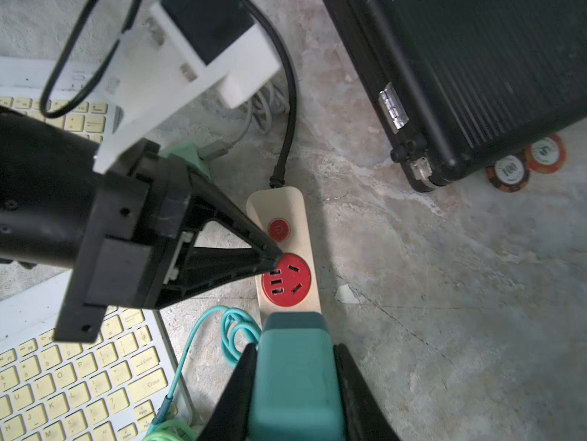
By my estimate, the spot at pixel x=392, y=195 is 9.1 inches from the camera.
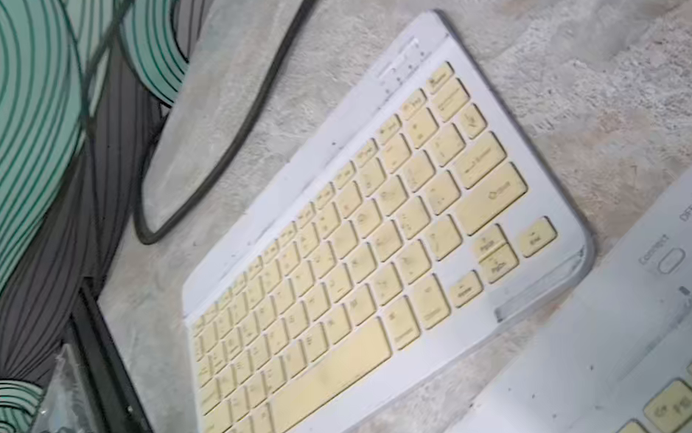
By my estimate, the spot at pixel x=654, y=151 is 6.7 inches from the camera.
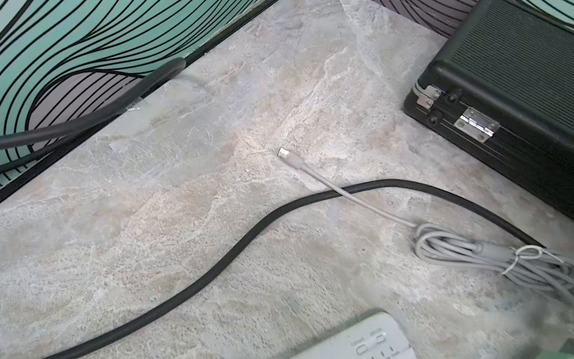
By my estimate, the spot at pixel x=362, y=0 is 20.1 inches from the camera.
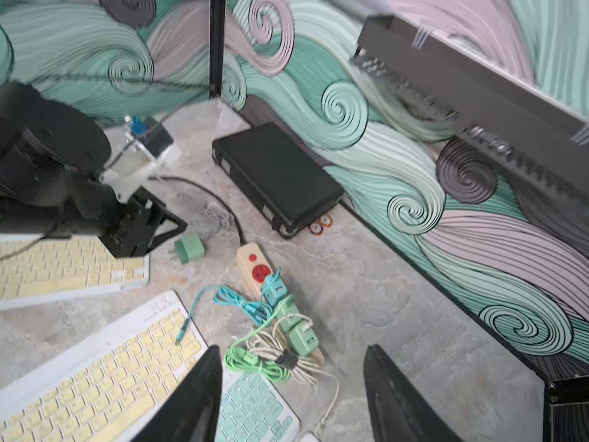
By my estimate, the spot at pixel x=198, y=163 is 24.9 inches from the camera.
